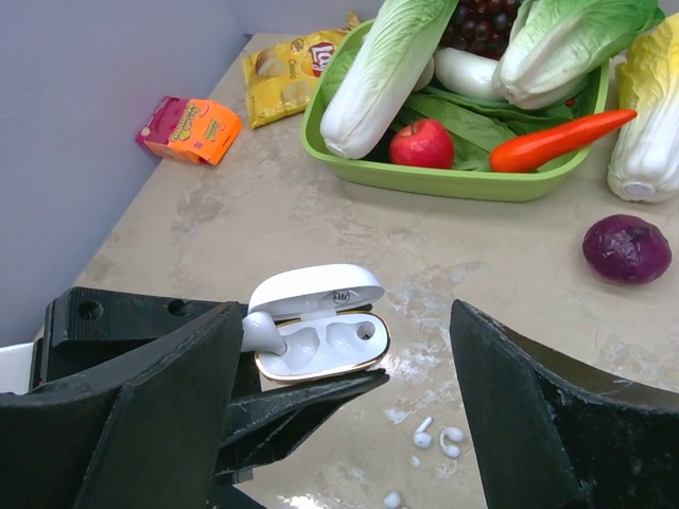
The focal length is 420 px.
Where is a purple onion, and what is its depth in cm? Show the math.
Position in the image: (626, 249)
Opposite edges: (616, 282), (638, 217)
Size in pixels = sqrt((638 - 616)^2 + (282 - 217)^2) = 69 px
Actual size: about 6.7 cm
Distance from the camera = focal length * actual size / size in pixels = 420 * 6.7 / 69 = 40.8 cm
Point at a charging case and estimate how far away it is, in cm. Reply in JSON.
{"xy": [324, 344], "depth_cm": 16.6}
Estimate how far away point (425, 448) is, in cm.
41.4
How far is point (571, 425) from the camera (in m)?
0.067
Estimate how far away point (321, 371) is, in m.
0.164
